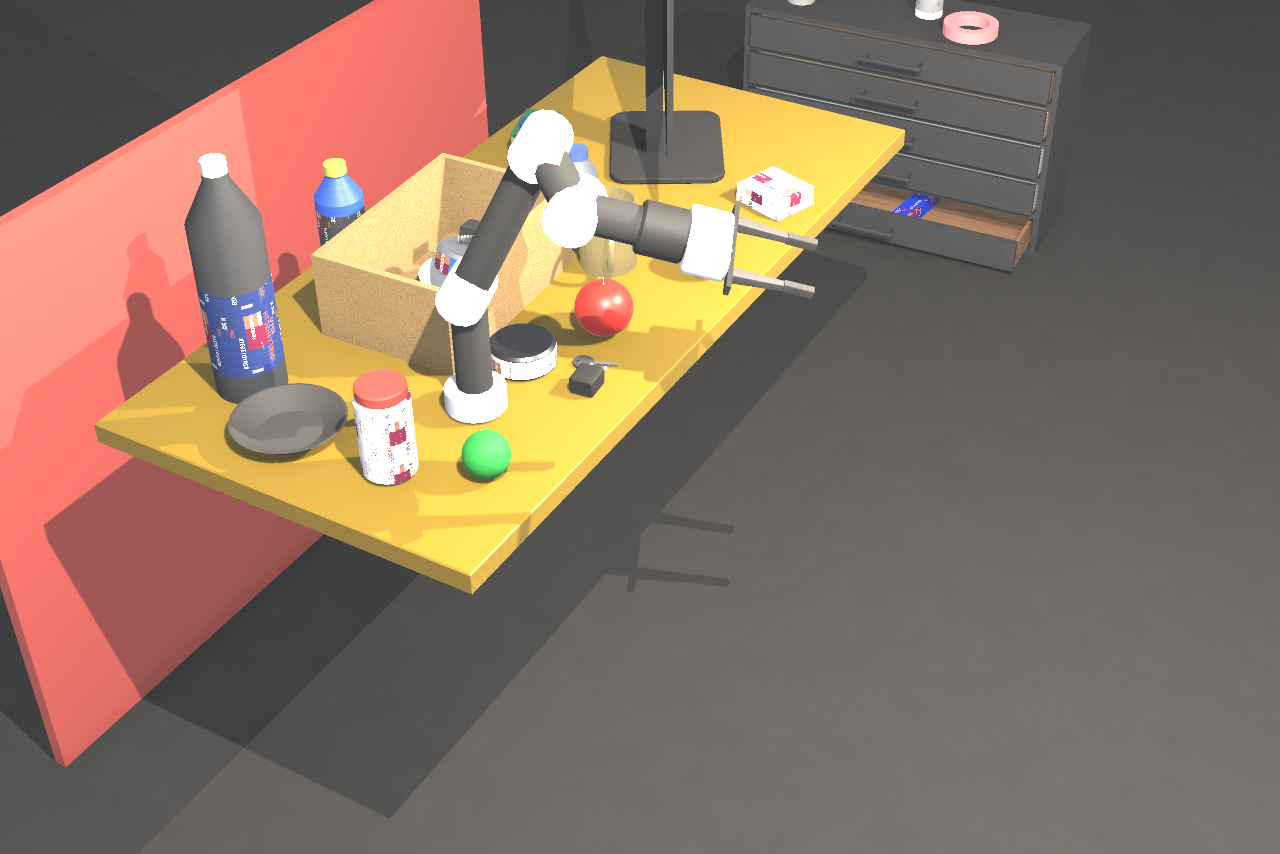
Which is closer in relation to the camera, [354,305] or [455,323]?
[455,323]

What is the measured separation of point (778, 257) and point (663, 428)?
0.960 metres

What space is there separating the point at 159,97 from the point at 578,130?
7.024 ft

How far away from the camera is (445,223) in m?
2.373

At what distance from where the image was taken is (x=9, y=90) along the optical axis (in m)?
4.446

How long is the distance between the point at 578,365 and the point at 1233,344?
6.084 ft

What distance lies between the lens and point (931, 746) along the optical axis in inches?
102.64

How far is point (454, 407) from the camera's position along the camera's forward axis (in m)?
2.029

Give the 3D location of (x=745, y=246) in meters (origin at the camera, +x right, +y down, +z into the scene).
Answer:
(0.146, -0.250, 2.360)

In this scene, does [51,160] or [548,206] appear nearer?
[548,206]

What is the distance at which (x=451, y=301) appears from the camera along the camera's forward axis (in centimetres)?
194.0

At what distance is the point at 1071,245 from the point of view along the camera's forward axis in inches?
148.75

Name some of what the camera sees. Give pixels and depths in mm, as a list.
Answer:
- box (775, 193): 2417 mm
- charger (587, 379): 2068 mm

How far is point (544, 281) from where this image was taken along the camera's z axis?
7.450 feet

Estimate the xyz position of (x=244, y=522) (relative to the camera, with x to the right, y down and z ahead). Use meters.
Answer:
(-0.650, 0.157, 2.800)

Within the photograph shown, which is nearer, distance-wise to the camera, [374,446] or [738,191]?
[374,446]

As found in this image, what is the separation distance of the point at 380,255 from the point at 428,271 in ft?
0.222

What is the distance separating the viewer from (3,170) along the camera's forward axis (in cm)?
409.9
